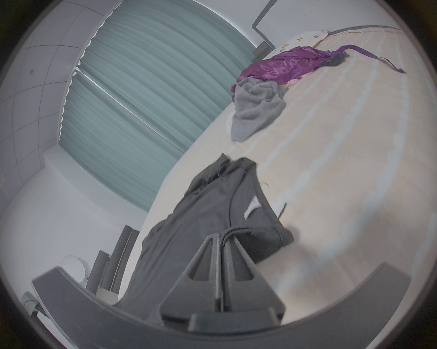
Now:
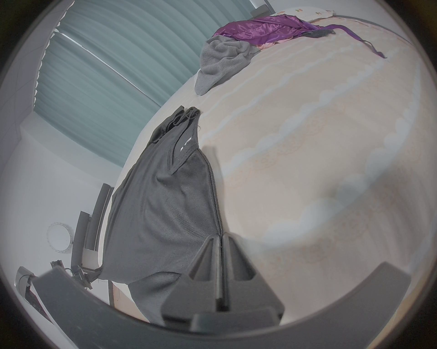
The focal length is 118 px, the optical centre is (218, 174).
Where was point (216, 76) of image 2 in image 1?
[258, 120]
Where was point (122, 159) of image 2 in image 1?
[146, 204]
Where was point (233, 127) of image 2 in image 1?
[321, 186]
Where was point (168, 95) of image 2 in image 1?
[190, 141]
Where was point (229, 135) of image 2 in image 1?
[321, 198]
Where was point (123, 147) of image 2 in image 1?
[147, 191]
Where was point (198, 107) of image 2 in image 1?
[248, 157]
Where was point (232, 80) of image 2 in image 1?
[279, 124]
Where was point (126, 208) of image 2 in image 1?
[166, 274]
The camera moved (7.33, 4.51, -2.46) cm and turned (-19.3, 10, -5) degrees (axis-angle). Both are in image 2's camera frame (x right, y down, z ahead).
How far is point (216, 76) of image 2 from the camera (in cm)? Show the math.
In image 1: (258, 120)
Lens distortion: too large to triangulate
Estimated depth ≈ 24.3 cm
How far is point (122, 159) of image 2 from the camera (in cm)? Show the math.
In image 1: (146, 204)
Lens distortion: too large to triangulate
Estimated depth ≈ 192.5 cm
